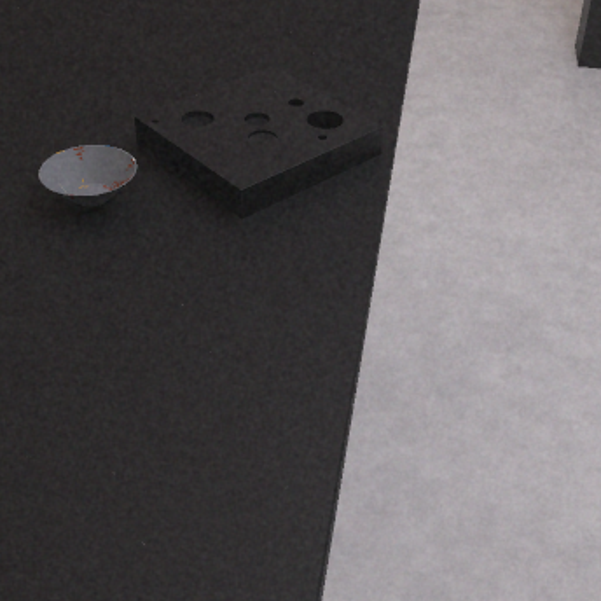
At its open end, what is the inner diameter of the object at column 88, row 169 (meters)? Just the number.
0.085
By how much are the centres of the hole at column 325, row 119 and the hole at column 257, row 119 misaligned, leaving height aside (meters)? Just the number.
0.069
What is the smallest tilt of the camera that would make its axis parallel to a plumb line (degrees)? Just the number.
50
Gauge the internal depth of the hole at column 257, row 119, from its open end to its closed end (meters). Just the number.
0.006
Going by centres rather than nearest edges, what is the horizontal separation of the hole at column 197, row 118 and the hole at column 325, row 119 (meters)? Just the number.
0.128
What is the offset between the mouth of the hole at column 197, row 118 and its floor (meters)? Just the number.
0.006
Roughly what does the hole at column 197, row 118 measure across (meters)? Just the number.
0.033
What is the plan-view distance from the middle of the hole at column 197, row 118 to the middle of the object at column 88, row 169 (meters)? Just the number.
0.131
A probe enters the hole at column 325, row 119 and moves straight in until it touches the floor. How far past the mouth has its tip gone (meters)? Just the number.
0.019
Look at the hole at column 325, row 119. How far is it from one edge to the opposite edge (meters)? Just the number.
0.037
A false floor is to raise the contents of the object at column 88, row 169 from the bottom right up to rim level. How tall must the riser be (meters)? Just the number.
0.027
